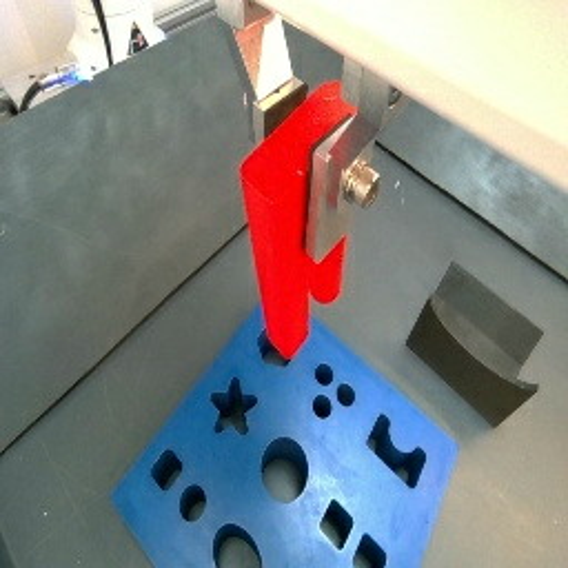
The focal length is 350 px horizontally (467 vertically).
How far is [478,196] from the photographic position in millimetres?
536

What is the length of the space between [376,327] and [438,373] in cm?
8.3

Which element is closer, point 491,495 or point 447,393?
point 491,495

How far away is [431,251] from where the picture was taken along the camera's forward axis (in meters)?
0.505

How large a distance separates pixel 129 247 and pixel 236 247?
0.471 ft

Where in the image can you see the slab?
(473, 345)

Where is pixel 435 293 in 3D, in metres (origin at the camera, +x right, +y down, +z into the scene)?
(0.206, 0.007, 0.450)

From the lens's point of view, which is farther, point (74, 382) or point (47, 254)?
point (74, 382)

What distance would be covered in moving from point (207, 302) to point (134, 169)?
0.486ft

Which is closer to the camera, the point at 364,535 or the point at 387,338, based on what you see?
the point at 364,535

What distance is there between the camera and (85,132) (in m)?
0.371

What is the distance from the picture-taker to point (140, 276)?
420 millimetres

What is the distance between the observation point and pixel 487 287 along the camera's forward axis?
43.2 centimetres

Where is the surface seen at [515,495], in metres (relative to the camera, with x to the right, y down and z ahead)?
(0.245, 0.162, 0.354)

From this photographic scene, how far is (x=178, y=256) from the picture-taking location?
44.8 cm

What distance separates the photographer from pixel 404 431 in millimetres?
330

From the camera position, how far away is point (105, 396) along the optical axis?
0.385 m

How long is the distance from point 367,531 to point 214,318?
0.248 m
